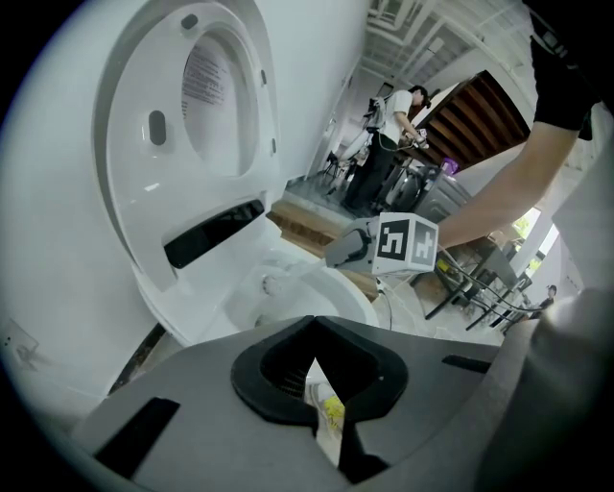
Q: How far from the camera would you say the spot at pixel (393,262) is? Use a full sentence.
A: Looking through the camera, the spot at pixel (393,262) is about 16.8 cm away.
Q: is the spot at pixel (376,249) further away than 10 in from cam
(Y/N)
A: N
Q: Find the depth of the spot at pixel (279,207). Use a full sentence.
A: In camera coordinates, the spot at pixel (279,207) has a depth of 124.9 cm.
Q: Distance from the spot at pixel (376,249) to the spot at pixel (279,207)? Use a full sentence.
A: The distance separating the spot at pixel (279,207) and the spot at pixel (376,249) is roughly 116.4 cm.
